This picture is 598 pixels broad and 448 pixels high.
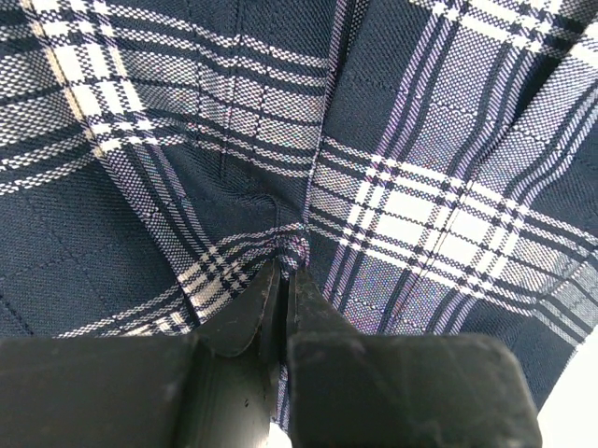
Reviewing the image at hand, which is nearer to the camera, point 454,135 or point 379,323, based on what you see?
point 454,135

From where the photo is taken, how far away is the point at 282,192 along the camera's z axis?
0.479 ft

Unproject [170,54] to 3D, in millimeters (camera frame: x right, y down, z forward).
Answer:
(-44, -59, 122)

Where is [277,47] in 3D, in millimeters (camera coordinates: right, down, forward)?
(-8, -59, 117)

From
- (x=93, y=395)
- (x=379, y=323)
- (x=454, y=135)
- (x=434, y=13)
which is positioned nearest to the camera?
(x=93, y=395)

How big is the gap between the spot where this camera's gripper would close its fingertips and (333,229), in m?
0.026

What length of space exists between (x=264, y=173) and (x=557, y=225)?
0.116 metres

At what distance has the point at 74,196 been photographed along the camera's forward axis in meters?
0.130

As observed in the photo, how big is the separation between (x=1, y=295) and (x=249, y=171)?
9.9 cm

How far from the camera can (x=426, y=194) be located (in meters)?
0.144

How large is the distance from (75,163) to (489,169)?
0.491 ft

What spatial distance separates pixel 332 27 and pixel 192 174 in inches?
2.88

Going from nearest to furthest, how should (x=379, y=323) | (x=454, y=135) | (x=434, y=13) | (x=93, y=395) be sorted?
(x=93, y=395), (x=434, y=13), (x=454, y=135), (x=379, y=323)

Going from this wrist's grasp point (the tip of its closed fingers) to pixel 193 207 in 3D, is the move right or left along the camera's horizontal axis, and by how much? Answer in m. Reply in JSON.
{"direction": "left", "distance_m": 0.038}

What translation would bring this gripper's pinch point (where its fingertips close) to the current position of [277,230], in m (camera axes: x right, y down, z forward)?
(-0.004, -0.016, 0.001)

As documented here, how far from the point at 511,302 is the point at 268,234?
0.110 metres

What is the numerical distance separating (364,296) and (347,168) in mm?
58

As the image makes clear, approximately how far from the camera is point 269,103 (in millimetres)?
127

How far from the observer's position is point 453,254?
0.153 m

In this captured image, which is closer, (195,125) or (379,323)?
(195,125)

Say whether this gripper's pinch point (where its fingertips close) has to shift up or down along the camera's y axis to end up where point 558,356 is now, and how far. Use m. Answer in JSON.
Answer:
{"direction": "down", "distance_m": 0.041}

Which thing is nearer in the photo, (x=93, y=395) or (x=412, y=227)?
(x=93, y=395)

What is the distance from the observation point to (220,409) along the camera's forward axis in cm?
5.1

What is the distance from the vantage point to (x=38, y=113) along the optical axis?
117 mm

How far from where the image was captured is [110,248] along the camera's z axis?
0.142 metres

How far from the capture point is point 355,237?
6.11 inches

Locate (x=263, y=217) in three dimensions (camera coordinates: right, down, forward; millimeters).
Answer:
(-16, -5, 148)
